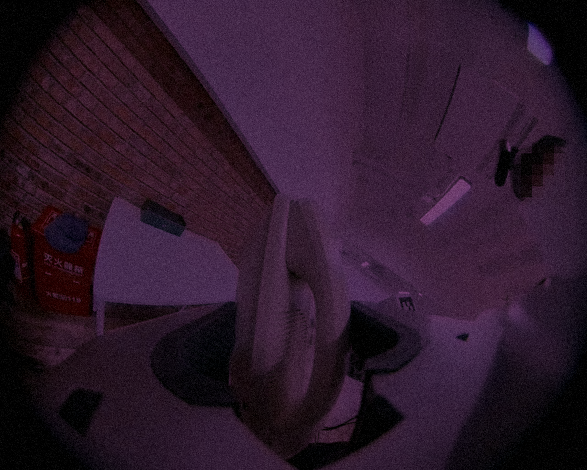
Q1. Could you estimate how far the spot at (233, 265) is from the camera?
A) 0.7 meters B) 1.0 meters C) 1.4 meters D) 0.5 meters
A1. B)

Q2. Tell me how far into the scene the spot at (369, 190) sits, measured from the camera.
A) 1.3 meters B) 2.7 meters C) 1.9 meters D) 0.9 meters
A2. B)

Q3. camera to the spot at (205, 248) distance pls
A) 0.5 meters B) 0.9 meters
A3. B)

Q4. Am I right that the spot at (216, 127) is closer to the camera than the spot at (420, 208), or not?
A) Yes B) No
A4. A)

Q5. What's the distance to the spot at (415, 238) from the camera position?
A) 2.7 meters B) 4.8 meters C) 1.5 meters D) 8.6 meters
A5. A)

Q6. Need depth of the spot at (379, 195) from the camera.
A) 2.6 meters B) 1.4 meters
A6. A)

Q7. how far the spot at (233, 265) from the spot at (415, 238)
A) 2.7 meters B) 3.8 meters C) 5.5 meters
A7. B)

